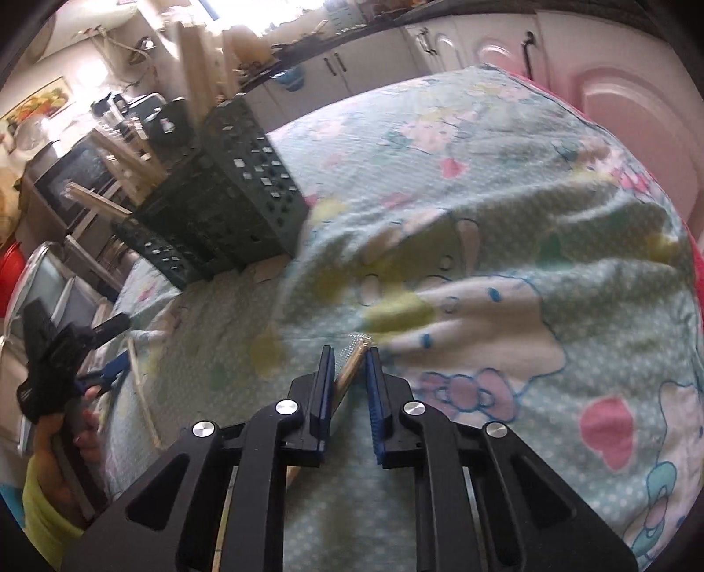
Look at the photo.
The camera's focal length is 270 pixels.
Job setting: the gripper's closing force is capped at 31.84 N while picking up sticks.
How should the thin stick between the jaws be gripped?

Gently, so it doesn't snap.

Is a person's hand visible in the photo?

Yes, at the left edge.

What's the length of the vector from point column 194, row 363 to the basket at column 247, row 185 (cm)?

14.0

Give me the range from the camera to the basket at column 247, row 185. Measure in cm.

16.3

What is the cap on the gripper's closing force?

31.84 N

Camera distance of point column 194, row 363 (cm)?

18.1

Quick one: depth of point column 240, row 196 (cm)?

16.3

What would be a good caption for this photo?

A black gripper reaches for a thin wooden stick on a table covered with a cartoon-print cloth in a kitchen.

